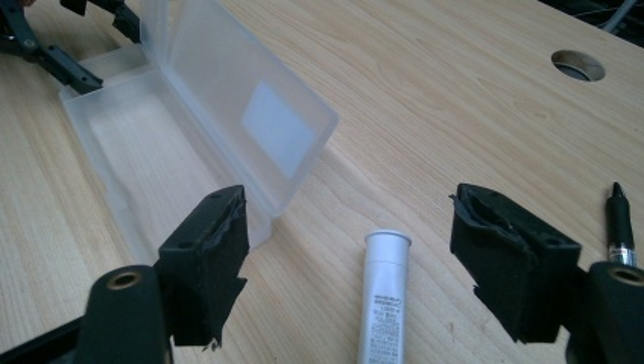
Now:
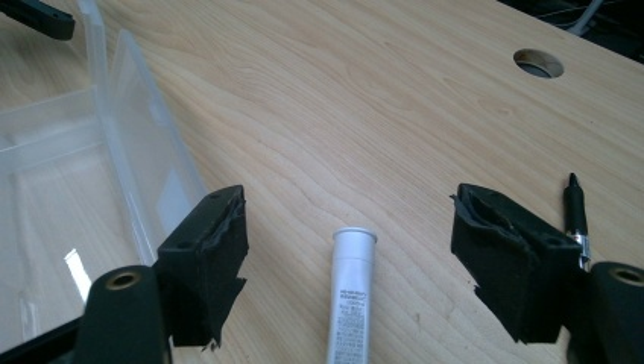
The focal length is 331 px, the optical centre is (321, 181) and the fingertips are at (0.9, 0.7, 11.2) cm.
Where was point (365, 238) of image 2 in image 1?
[399, 242]
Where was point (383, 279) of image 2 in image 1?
[415, 285]
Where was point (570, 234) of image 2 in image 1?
[613, 247]
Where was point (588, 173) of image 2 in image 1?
[633, 183]
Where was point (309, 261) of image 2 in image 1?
[339, 263]
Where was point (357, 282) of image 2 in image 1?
[392, 288]
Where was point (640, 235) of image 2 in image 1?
out of view
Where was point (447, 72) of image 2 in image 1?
[481, 71]
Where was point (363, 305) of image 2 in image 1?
[398, 312]
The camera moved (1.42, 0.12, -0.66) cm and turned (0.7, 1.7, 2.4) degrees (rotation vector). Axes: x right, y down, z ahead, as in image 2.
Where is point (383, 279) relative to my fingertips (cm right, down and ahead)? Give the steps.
In image 1: (415, 285)
Lens distortion: small
Corrected for the turn = (415, 285) rotated by (-0.7, -1.7, -2.4) degrees = (409, 285)
Shift in x = 409 - 383 = 26 px
Pixels from centre = 409 - 321 = 88 px
Depth = (focal length * move right - pixels from centre * move ahead) / shift = (331 * 1.42 - 88 * (-0.66)) / 26 = (470.02 - (-58.08)) / 26 = 528.1 / 26 = 20.3 cm
Right of the camera = (x - centre x) * depth / focal length = (383 - 321) * 20.3 / 331 = 3.8 cm
Down from the camera = (y - centre y) * depth / focal length = (279 - 181) * 20.3 / 331 = 6.0 cm
Offset = (right, down, depth) - fingertips = (3.8, 6.0, 20.3) - (0.9, 0.7, 11.2) = (2.9, 5.3, 9.1) cm
Between the fingers? no
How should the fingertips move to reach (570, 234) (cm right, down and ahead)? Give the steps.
In image 1: (613, 247)
Lens distortion: small
Corrected for the turn = (613, 247) rotated by (-0.7, -1.7, -2.4) degrees = (599, 238)
Shift in x = 599 - 570 = 29 px
Pixels from centre = 599 - 321 = 278 px
Depth = (focal length * move right - pixels from centre * move ahead) / shift = (331 * 1.42 - 278 * (-0.66)) / 29 = (470.02 - (-183.48)) / 29 = 653.5 / 29 = 22.5 cm
Right of the camera ≈ 17.1 cm
Down from the camera ≈ 3.6 cm
Offset = (right, down, depth) - fingertips = (17.1, 3.6, 22.5) - (0.9, 0.7, 11.2) = (16.2, 2.9, 11.3) cm
Between the fingers? no
